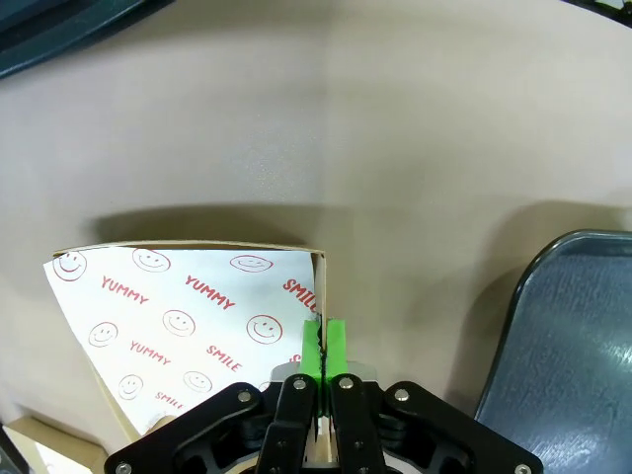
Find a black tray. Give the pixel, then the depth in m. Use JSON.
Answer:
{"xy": [563, 346], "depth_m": 0.159}

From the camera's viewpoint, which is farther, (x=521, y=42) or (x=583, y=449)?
(x=583, y=449)

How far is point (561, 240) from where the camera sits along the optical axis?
4.58 inches

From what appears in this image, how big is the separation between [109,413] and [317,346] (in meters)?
0.201

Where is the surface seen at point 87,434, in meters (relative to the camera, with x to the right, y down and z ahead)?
(-0.203, 0.164, 0.234)

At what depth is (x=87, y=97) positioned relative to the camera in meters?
0.134

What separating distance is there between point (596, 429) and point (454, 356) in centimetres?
16.0

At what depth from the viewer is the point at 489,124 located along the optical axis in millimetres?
127

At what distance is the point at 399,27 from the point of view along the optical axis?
0.117m

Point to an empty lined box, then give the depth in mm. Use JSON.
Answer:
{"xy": [179, 316], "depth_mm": 160}

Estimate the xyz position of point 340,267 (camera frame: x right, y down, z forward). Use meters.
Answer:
(0.009, 0.010, 0.155)

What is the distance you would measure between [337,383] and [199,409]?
0.132 feet

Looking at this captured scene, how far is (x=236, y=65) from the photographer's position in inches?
4.99

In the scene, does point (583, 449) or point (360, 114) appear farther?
point (583, 449)

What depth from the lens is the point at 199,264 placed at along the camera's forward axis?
0.145 meters

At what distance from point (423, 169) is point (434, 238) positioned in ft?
0.098

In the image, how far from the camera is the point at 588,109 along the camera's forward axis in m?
0.118

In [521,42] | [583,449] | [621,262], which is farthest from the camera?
[583,449]

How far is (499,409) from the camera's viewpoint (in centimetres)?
17.6
